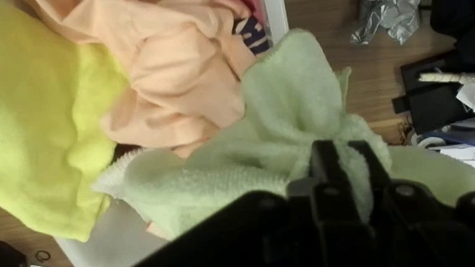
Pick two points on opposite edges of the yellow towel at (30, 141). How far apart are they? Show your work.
Actual size ≈ 16.0 cm
Edges: (6, 210), (67, 40)
Size in the image = sqrt((67 - 6)^2 + (210 - 40)^2) = 181 px
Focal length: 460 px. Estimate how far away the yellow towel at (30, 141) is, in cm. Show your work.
Depth = focal length * actual size / size in the image = 460 * 16.0 / 181 = 40.7 cm
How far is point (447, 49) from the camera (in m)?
0.769
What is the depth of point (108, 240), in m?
0.527
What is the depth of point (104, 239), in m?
0.523
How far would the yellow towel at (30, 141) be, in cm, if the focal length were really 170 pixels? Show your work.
Depth = focal length * actual size / size in the image = 170 * 16.0 / 181 = 15.0 cm
